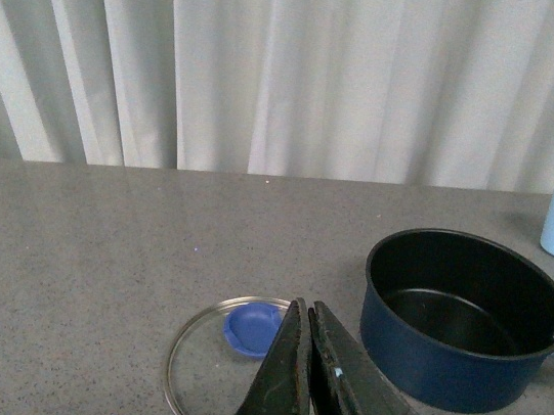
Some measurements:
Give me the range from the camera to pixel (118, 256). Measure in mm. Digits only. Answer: 516
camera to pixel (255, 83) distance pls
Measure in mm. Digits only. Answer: 661
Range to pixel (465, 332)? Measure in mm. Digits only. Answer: 418
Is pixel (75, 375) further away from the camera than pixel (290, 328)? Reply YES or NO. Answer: YES.
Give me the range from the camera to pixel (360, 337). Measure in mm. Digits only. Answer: 406
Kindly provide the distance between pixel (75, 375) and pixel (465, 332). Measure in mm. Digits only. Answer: 383
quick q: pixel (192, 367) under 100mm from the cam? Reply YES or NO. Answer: NO.
